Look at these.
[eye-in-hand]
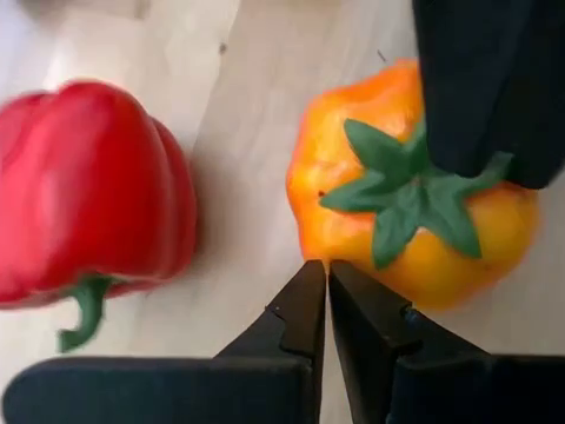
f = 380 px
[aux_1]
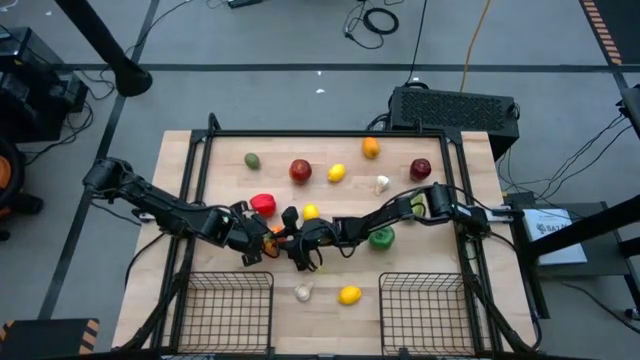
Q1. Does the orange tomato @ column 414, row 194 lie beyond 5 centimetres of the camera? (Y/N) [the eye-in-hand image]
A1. Y

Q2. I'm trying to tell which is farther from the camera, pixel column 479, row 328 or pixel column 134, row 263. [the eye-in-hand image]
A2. pixel column 479, row 328

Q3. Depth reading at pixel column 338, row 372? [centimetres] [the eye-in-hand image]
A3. 15.9

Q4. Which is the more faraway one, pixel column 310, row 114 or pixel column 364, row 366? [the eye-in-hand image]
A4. pixel column 310, row 114

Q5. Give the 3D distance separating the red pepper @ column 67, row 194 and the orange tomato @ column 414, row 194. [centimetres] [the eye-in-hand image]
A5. 10.1

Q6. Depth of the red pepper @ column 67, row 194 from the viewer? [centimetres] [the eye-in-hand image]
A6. 11.5

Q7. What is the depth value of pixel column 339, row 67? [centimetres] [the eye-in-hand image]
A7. 17.1

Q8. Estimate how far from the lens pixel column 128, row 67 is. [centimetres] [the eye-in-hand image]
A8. 19.3

